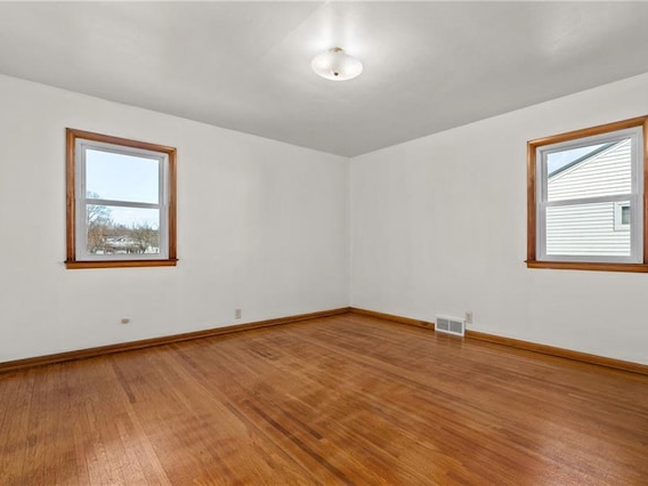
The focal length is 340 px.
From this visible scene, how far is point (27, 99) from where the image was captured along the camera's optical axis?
3360mm

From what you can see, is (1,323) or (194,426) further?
(1,323)

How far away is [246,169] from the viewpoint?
16.0 ft

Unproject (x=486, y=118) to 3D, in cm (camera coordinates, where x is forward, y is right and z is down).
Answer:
(415, 201, -154)

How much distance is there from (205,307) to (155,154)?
6.50ft

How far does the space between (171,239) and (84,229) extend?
86 centimetres

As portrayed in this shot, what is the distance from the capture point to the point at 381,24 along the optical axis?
2.40 metres

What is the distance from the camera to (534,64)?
114 inches

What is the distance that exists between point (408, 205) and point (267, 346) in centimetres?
285

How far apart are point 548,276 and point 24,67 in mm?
5465

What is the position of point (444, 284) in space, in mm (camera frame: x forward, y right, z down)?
(4623, 1649, 569)

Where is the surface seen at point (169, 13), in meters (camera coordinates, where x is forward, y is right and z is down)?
(2.33, -1.04, -1.55)

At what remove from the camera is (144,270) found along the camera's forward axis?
4.02 meters

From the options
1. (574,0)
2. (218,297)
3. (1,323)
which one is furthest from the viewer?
(218,297)

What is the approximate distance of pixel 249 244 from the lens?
4.89 m

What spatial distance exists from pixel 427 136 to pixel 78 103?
4.21 meters

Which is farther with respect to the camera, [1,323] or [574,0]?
[1,323]

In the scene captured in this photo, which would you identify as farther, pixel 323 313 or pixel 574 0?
pixel 323 313

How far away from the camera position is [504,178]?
13.2 ft

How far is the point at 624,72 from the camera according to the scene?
9.87ft

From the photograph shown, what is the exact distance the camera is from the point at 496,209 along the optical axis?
409 centimetres

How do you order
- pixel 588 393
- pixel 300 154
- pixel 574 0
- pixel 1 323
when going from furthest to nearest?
pixel 300 154 → pixel 1 323 → pixel 588 393 → pixel 574 0

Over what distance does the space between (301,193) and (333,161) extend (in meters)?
0.93
